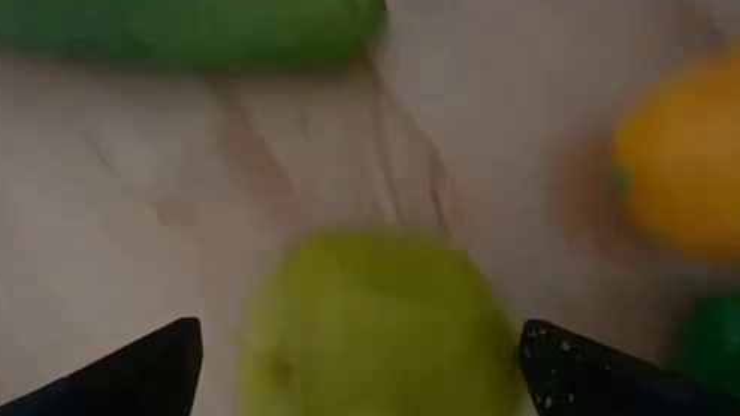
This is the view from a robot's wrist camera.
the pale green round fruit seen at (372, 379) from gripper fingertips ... 8 mm.
